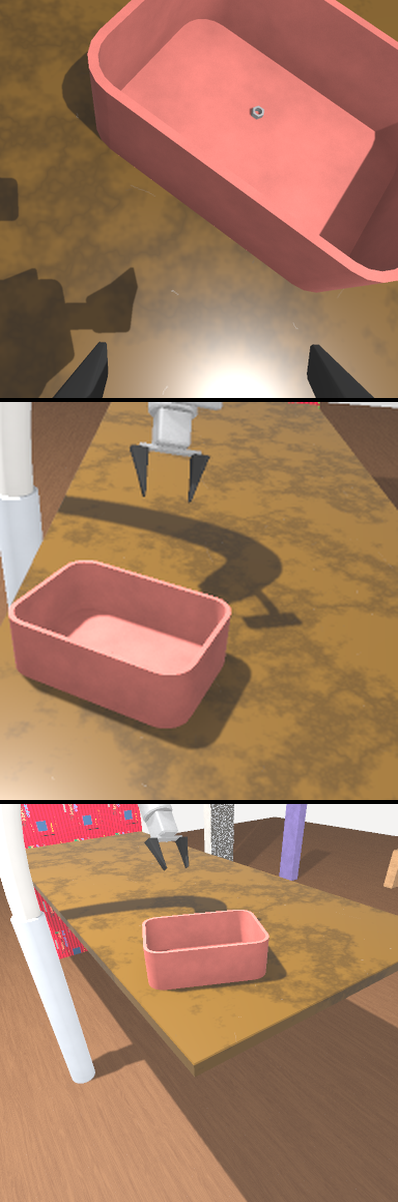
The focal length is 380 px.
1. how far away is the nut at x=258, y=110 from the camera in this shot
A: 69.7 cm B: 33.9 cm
B
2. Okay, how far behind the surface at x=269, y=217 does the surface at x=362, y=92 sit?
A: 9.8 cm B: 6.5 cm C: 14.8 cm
A
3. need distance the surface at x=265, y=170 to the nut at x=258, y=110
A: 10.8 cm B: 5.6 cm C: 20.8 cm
B
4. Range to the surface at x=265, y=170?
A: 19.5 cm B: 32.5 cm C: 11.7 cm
B
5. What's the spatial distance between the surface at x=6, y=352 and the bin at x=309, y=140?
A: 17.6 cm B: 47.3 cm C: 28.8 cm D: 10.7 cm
C
